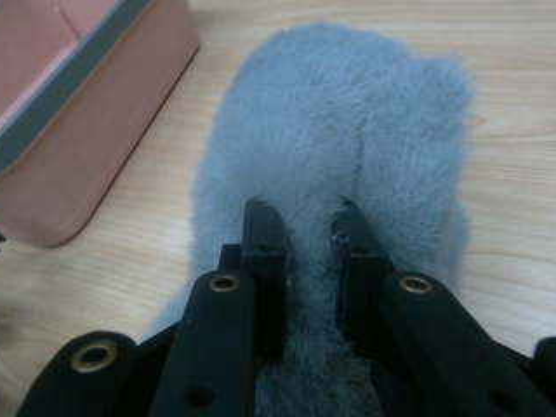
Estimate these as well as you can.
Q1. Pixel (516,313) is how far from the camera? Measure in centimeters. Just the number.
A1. 17.9

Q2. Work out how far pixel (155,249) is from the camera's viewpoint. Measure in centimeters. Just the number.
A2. 23.5

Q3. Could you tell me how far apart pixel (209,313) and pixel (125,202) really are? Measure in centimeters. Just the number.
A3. 22.4

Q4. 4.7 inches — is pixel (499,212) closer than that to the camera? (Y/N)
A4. N

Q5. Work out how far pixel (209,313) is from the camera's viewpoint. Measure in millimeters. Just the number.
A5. 60

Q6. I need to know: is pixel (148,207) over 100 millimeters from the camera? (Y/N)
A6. Y

